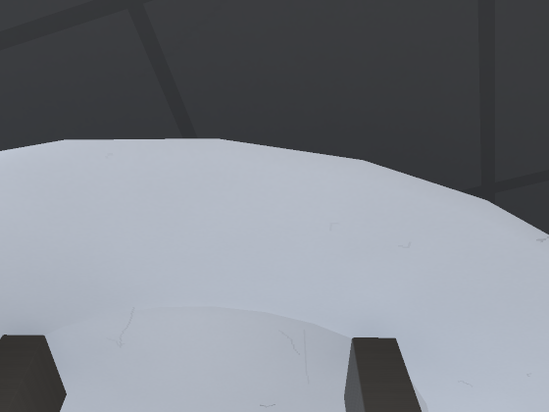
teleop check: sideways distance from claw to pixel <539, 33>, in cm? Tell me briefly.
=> Around 5.8 centimetres to the right.
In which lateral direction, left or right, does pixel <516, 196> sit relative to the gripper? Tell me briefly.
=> Right, judging by the image.
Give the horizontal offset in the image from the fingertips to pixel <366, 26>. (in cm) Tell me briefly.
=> 3.0 centimetres to the right.
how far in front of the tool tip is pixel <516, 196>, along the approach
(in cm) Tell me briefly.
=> Something like 1.0 centimetres.
